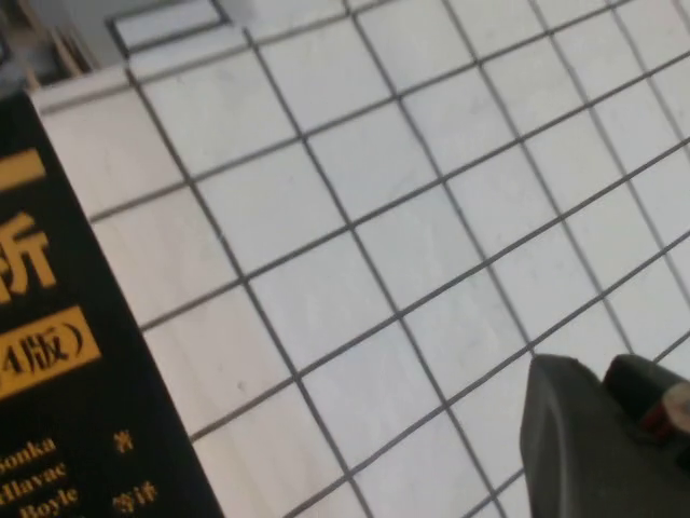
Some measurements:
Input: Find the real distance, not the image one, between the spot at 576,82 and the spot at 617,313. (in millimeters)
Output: 116 mm
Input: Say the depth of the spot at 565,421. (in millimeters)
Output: 89 mm
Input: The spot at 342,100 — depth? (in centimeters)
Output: 27.8 cm
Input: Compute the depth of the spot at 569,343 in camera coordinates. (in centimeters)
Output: 30.1 cm
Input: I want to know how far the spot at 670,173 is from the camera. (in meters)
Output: 0.345 m
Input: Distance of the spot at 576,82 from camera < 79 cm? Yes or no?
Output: yes
